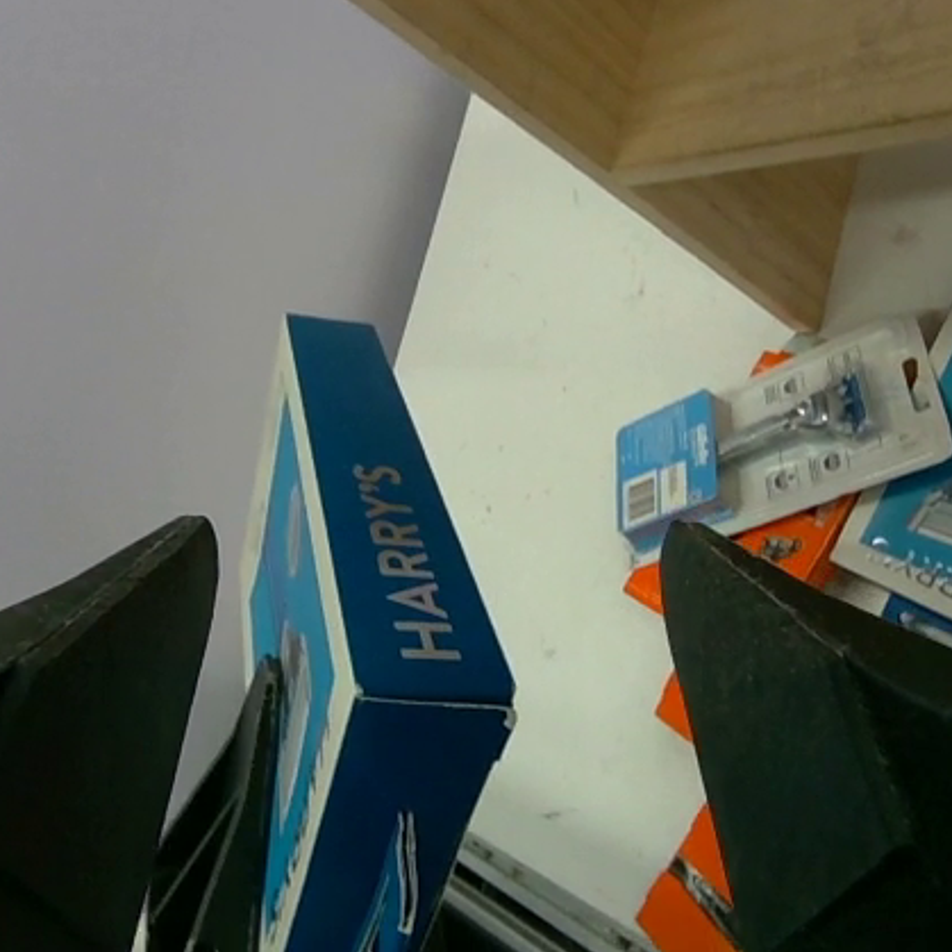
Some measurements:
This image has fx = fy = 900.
**Gust hitting the blister card at pixel (785, 437) on its outward-facing side: would it move left or right in the photo?**
left

**From the camera's view, to which side is the gripper displaced from the blister card at pixel (785, 437), left or right?**
left

